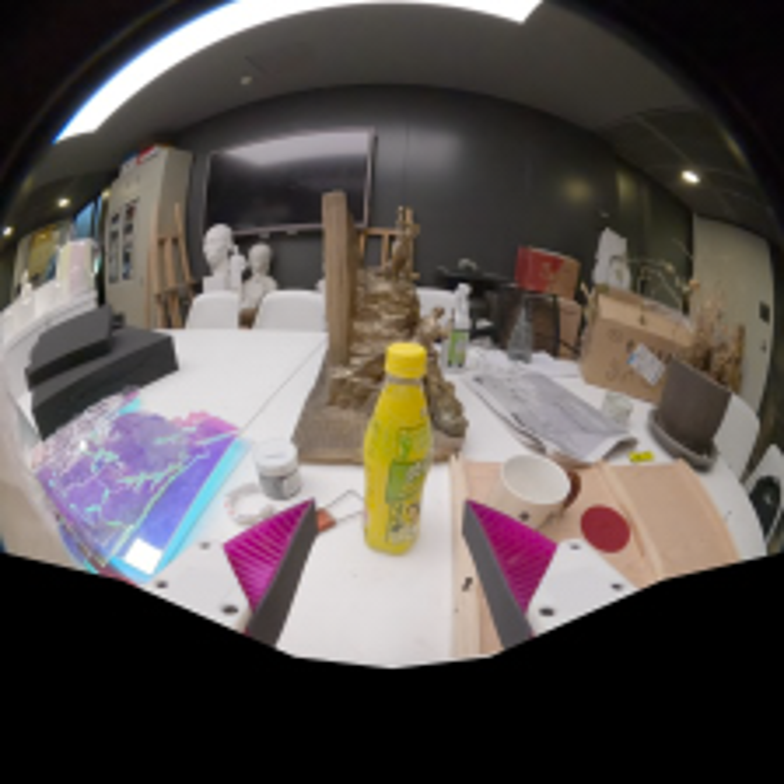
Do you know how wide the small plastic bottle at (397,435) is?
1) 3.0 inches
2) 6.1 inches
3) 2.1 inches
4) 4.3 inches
3

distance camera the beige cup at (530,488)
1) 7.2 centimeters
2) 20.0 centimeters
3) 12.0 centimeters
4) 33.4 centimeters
4

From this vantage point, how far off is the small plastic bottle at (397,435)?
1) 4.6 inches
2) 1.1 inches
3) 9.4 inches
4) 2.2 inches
3

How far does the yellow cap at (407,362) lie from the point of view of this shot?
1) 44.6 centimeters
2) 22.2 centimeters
2

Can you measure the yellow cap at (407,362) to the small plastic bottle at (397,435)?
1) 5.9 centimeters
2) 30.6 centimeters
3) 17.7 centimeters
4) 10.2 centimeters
1

